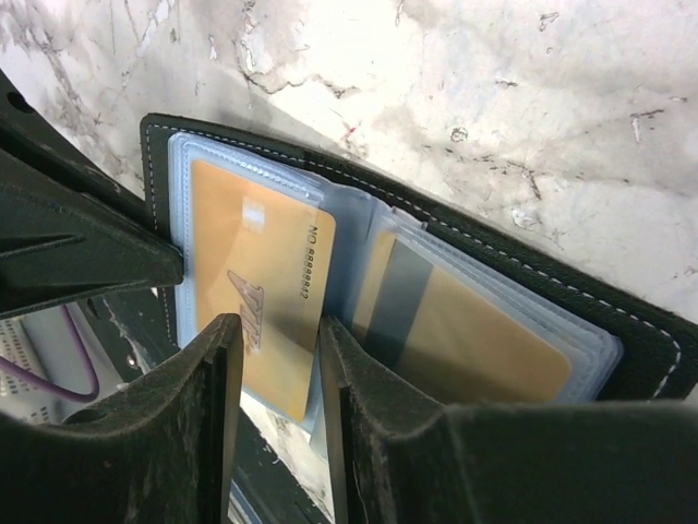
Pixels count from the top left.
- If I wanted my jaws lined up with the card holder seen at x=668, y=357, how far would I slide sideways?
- 0.071 meters to the right
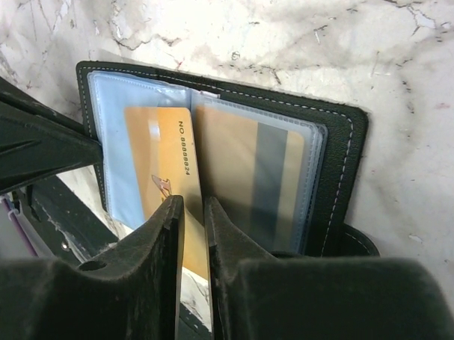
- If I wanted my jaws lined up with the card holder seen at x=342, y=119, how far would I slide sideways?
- 0.049 meters to the right
